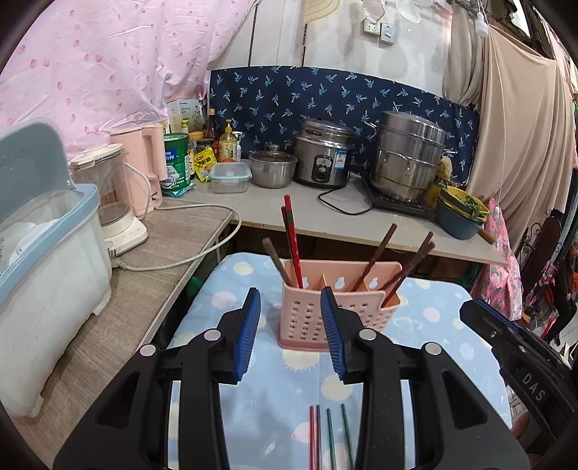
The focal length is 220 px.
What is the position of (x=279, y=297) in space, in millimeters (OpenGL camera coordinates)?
(-22, -128, -442)

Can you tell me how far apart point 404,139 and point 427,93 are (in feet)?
1.66

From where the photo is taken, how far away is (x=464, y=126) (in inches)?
31.01

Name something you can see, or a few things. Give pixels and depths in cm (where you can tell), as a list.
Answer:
- small lidded pot (273, 167): 78.6 cm
- blender (111, 202): 45.7 cm
- rice cooker (323, 155): 79.2 cm
- blue-lidded box (43, 253)
- pink kettle (144, 162): 47.4 cm
- pink perforated caddy (303, 318): 29.9 cm

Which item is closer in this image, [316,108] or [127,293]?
[127,293]

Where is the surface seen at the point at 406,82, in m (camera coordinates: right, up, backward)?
(0.638, 0.829, -0.874)

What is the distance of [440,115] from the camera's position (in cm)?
83.8

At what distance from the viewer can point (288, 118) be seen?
1.00 meters

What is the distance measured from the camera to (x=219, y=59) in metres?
0.91

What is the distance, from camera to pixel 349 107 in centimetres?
91.4

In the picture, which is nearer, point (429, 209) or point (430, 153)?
point (430, 153)

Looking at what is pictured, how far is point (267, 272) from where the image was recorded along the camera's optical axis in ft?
1.65

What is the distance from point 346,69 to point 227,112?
26.61 inches

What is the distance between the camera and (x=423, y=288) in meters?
0.48

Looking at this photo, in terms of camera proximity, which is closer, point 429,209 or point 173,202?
point 173,202

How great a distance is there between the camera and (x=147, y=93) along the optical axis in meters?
0.55

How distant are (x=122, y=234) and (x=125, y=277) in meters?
0.12

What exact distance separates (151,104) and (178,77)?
8.24 inches
